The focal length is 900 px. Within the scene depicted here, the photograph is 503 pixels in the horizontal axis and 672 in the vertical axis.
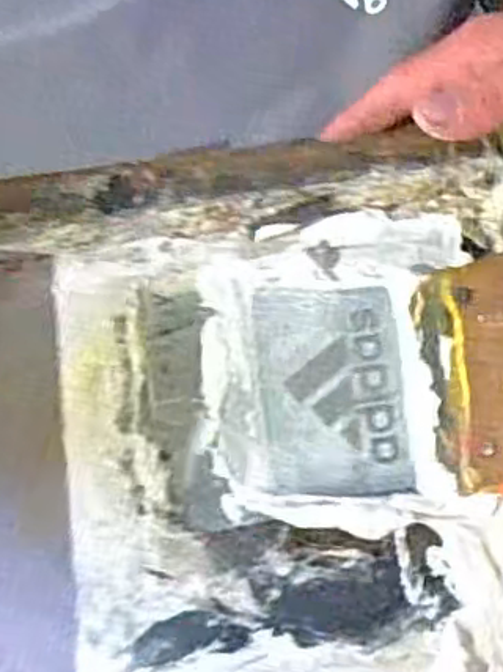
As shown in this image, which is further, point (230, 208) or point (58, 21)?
point (58, 21)

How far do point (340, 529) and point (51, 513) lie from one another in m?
0.128

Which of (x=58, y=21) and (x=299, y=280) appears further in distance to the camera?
(x=58, y=21)

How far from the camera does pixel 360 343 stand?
44.2 cm

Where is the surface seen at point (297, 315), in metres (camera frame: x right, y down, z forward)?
(0.023, -0.010, 0.447)

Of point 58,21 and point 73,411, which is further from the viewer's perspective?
point 58,21

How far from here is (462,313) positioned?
1.343 feet

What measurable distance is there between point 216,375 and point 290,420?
0.041 m

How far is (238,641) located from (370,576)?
63mm

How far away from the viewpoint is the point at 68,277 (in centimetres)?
45.6

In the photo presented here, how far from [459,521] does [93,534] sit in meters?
0.164

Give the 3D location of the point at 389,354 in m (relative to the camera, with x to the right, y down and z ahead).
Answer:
(0.067, 0.009, 0.441)

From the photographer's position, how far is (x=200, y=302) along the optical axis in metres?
0.450

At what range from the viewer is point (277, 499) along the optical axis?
16.86 inches

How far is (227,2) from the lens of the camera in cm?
54.0

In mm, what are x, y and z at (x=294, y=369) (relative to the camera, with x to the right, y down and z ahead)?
(22, 15, 443)

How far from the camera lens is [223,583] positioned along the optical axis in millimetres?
422

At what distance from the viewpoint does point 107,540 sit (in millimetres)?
426

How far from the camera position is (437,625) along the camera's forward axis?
0.414 metres

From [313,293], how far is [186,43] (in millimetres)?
191

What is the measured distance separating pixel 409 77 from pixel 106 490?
232 millimetres
